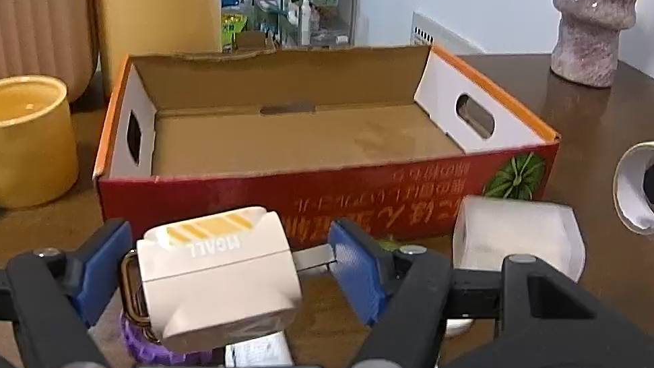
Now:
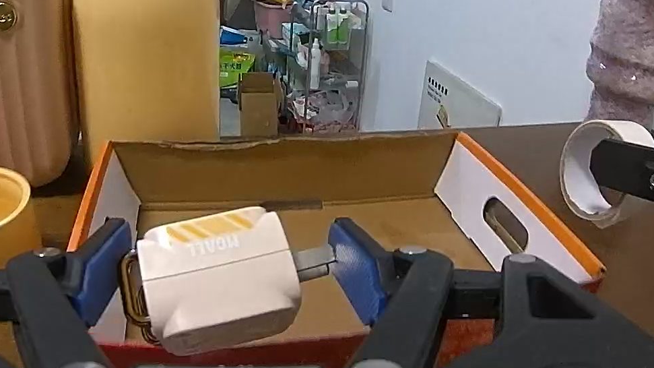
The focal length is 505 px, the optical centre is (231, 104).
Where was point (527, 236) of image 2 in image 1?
[494, 122]
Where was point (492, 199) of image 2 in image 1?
[463, 96]
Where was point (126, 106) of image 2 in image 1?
[142, 27]
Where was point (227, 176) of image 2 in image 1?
[231, 83]
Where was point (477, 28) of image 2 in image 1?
out of view
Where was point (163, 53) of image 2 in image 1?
out of view
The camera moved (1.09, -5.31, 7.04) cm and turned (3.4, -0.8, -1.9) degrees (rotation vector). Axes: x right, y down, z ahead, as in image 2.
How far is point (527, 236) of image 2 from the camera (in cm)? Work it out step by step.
Match in image 1: (494, 122)
Lens distortion: too large to triangulate
Estimated depth ≈ 32.6 cm
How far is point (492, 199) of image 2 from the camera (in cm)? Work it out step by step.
Match in image 1: (463, 96)
Lens distortion: too large to triangulate
Estimated depth ≈ 38.1 cm
